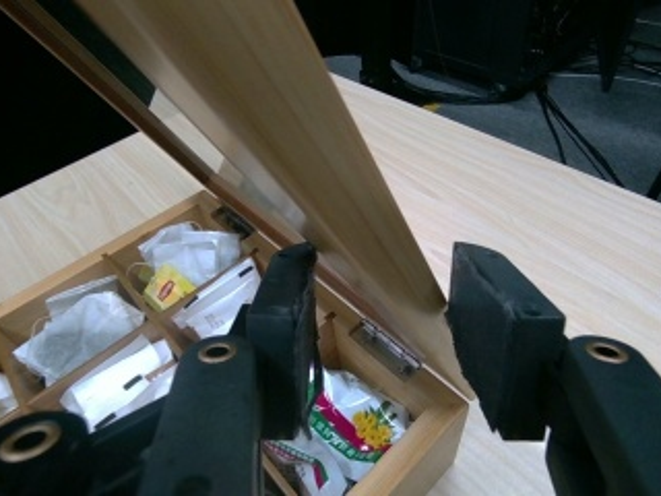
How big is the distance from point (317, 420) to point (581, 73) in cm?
202.5

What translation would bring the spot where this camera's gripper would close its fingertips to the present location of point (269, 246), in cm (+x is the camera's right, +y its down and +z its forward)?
(-4.9, -0.9, 16.3)

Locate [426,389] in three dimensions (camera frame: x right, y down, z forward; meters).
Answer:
(0.044, 0.064, 0.202)

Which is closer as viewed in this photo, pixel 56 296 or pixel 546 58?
pixel 56 296

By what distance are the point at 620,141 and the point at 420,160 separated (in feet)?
4.451

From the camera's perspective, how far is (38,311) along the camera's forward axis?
271mm

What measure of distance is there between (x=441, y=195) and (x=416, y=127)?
119 mm

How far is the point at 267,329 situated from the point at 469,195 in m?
0.363

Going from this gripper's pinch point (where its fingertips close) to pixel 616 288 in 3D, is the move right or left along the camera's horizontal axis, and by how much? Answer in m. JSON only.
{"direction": "right", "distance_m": 0.195}

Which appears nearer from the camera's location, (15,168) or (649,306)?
(649,306)

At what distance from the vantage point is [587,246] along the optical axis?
1.138 ft

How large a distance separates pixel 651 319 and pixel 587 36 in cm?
188.3

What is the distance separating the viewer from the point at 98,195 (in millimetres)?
461

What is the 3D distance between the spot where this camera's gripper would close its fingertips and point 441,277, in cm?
23.9

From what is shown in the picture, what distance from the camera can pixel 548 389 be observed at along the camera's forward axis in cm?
7.2

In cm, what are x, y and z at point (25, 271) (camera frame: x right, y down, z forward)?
(-26.3, 2.1, 39.3)

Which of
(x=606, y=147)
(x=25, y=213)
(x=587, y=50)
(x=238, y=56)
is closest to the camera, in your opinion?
(x=238, y=56)

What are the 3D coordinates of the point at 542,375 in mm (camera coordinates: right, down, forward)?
(35, 21, 73)

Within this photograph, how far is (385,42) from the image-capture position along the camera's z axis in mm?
1572

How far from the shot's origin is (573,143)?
57.93 inches

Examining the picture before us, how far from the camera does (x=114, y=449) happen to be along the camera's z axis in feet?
0.207

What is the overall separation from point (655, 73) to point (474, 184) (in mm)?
1858

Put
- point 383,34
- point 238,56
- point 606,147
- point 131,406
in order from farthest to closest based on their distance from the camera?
1. point 383,34
2. point 606,147
3. point 131,406
4. point 238,56

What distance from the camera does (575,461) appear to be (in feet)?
0.215

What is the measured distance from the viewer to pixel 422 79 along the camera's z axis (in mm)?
1839

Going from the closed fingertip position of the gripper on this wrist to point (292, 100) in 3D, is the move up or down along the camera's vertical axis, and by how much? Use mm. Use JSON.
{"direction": "up", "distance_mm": 27}

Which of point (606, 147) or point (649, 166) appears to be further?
point (606, 147)
